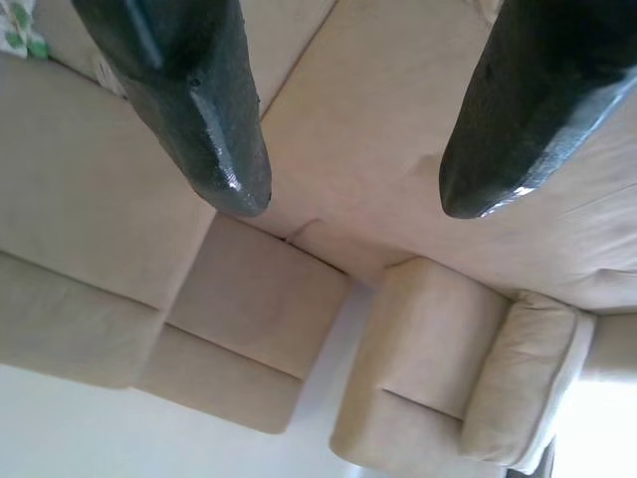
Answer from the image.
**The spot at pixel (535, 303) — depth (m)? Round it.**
1.04

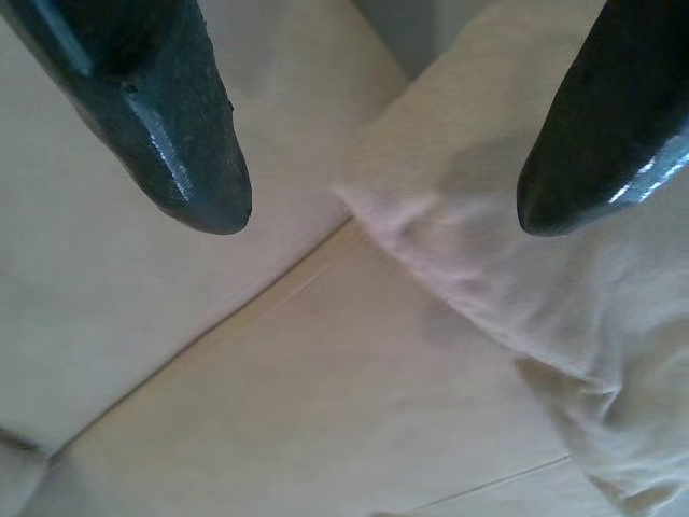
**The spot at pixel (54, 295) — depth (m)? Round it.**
0.35

